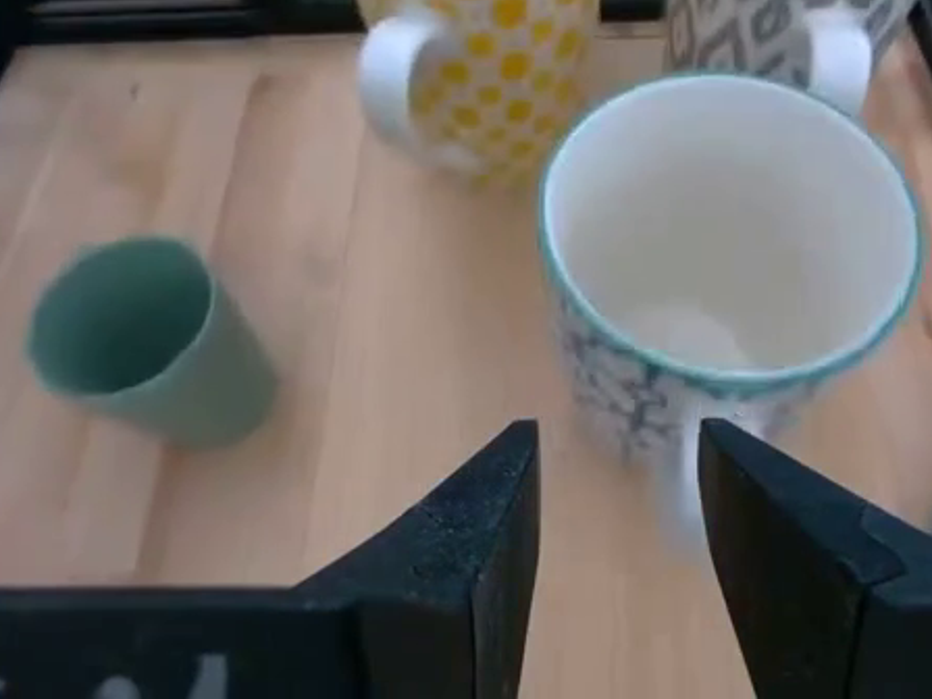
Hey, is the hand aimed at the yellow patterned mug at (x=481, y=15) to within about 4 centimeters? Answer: No.
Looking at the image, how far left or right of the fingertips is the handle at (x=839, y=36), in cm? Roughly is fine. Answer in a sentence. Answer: For the fingers to line up with the handle at (x=839, y=36), the hand should shift 7 centimeters right.
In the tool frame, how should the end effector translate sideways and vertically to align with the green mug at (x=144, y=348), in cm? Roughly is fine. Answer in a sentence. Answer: To center the green mug at (x=144, y=348) on the tool axis, the gripper moves 25 centimeters left and 9 centimeters down.
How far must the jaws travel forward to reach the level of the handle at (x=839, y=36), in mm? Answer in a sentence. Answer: In the gripper's forward direction, the gap from the tips to the handle at (x=839, y=36) measures 115 millimeters.
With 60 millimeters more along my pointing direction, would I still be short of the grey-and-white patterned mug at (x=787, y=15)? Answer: Yes.
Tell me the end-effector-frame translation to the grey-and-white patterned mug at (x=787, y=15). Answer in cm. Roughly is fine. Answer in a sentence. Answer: The TCP reaches the grey-and-white patterned mug at (x=787, y=15) after a tool-frame translation of 6 centimeters right, 7 centimeters up and 13 centimeters forward.
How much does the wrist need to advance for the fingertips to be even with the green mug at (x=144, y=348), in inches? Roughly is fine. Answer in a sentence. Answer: In the gripper's forward direction, the gap from the tips to the green mug at (x=144, y=348) measures 10 inches.
